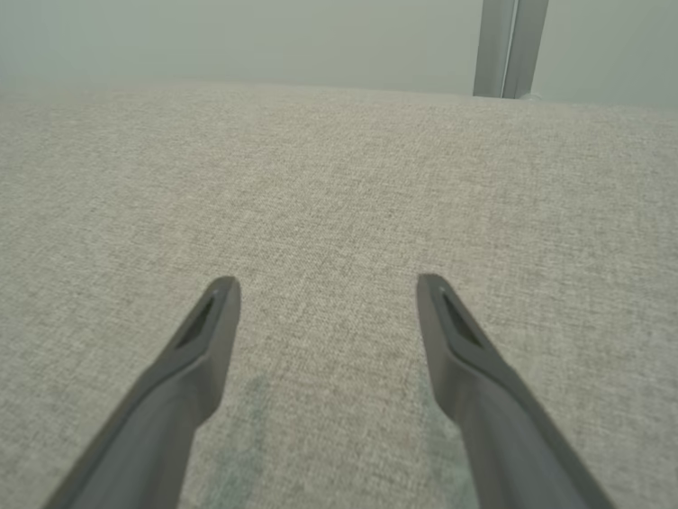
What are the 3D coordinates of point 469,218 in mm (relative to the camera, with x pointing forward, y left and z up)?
(174, -50, 14)

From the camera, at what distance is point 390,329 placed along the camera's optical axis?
0.136 metres

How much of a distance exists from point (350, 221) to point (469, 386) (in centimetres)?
10.4

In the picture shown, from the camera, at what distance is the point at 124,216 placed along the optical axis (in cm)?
18.8

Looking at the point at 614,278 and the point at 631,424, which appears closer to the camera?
the point at 631,424

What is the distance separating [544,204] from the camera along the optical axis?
177mm

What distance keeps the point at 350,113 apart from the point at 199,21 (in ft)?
1.712

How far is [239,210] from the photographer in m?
0.187

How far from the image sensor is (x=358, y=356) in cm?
12.9

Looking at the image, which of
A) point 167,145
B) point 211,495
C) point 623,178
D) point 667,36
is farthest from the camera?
point 667,36

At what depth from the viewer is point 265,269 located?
0.518 ft

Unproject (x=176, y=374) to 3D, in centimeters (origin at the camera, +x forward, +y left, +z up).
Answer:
(7.7, 2.9, -2.1)

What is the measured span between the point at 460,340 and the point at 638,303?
8.1 centimetres

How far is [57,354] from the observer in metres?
0.134

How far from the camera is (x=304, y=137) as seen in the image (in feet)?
0.777

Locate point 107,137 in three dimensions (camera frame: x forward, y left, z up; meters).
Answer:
(0.258, 0.140, 0.071)

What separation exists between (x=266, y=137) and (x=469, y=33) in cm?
42.9

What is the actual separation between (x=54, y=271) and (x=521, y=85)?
0.582 metres

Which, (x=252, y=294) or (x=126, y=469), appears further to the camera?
(x=252, y=294)

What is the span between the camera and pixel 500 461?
69 mm

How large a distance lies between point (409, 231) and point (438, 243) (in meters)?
0.012

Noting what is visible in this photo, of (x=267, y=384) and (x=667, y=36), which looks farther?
(x=667, y=36)

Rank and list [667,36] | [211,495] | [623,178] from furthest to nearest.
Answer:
[667,36] > [623,178] > [211,495]
